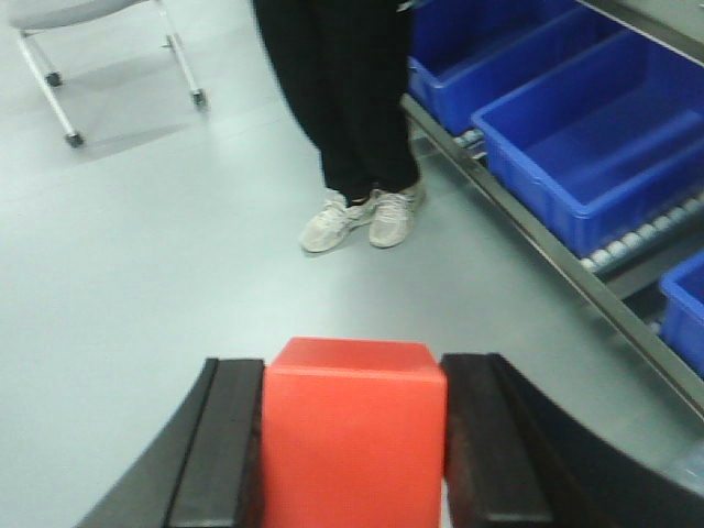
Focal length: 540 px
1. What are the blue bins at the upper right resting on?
A roller conveyor
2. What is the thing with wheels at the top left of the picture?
Part of a wheeled cart or chair
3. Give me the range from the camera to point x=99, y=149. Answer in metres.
1.79
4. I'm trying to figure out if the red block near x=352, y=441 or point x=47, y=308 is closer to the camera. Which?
red block near x=352, y=441
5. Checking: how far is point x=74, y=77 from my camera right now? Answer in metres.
2.08
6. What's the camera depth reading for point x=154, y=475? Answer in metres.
0.08
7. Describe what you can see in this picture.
A gripper with black fingers holds a red block above a pale floor, with a person in black pants and light sneakers standing near blue bins on a conveyor.
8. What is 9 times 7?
63
